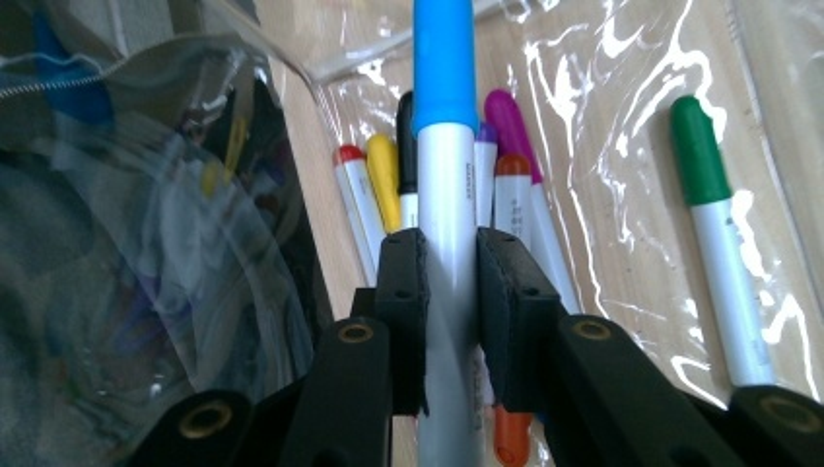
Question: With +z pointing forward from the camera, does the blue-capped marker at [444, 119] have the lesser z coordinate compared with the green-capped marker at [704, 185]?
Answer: yes

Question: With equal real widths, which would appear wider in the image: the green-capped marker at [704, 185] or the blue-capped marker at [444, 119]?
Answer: the blue-capped marker

